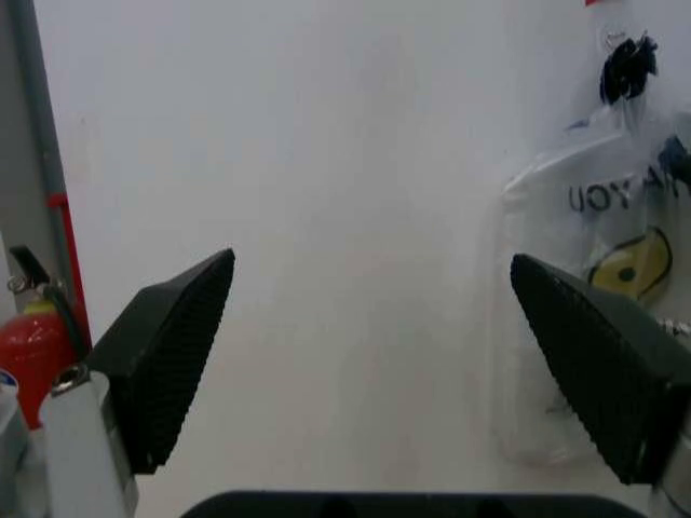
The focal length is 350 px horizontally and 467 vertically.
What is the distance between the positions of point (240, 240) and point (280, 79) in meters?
0.194

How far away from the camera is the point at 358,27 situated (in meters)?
0.491

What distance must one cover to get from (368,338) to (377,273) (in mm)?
81

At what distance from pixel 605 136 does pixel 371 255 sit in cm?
32.6

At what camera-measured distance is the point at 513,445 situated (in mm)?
491

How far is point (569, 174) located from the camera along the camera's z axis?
1.488 feet

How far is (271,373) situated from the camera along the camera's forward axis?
587 mm

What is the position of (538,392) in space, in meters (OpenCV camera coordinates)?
(0.262, 0.133, 0.474)

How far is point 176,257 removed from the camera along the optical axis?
57.1cm

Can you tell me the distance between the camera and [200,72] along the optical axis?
20.54 inches

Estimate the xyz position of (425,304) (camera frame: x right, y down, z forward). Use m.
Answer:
(0.125, 0.050, 0.543)

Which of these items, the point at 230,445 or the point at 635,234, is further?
the point at 230,445

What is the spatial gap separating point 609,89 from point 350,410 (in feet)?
1.630

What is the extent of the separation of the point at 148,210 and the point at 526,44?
0.597 meters

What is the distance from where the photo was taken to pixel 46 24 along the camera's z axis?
0.532m

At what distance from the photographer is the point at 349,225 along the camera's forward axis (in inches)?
21.12

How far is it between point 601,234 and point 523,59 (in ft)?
0.669

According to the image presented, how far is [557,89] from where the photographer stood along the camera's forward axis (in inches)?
18.84

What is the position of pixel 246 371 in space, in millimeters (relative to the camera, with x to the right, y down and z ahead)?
(-166, 140, 591)
